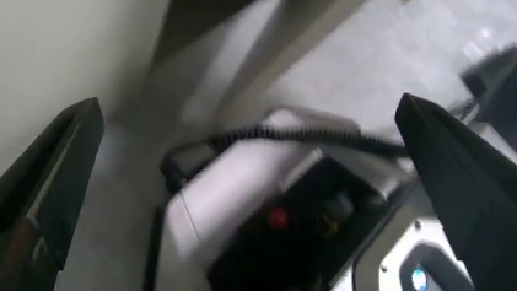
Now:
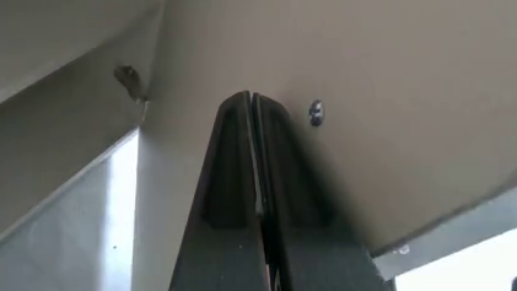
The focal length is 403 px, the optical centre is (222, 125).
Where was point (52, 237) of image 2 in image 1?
[216, 65]
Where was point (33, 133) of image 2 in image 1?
out of view
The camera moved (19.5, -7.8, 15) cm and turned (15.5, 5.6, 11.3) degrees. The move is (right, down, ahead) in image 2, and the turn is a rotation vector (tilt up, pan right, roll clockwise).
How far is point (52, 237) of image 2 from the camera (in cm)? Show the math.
Match in image 1: (216, 65)
Lens distortion: small
Corrected for the turn = (216, 65) rotated by (-15.5, -5.6, -11.3) degrees = (176, 180)
Shift in x = 176 - 52 = 124 px
Pixels from centre = 176 - 222 = -46 px
Depth = (focal length * move right - pixels from centre * move ahead) / shift = (403 * 19.5 - (-46) * 15) / 124 = (7858.5 - (-690)) / 124 = 8548.5 / 124 = 68.9 cm
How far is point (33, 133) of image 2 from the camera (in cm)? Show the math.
Match in image 1: out of view, so can't triangulate
Depth by eye: about 64.7 cm
